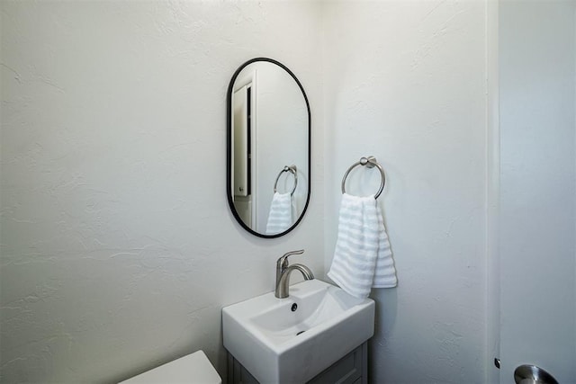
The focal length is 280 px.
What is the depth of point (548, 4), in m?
0.526
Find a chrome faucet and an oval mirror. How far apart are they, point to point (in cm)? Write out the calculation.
Chrome faucet: at (286, 272), depth ≈ 112.0 cm
Oval mirror: at (268, 147), depth ≈ 117.4 cm
Difference in the image plane ≈ 50.8 cm
Depth difference = 117.4 - 112.0 = 5.4 cm
Straight-line distance = √(difference in the image plane² + depth difference²) = √(50.8² + 5.4²) = 51.1 cm
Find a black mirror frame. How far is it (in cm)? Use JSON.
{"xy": [229, 147], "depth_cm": 106.0}
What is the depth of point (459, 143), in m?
0.947
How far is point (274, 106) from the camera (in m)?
1.195
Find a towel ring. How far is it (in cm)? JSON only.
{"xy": [369, 165], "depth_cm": 115.5}
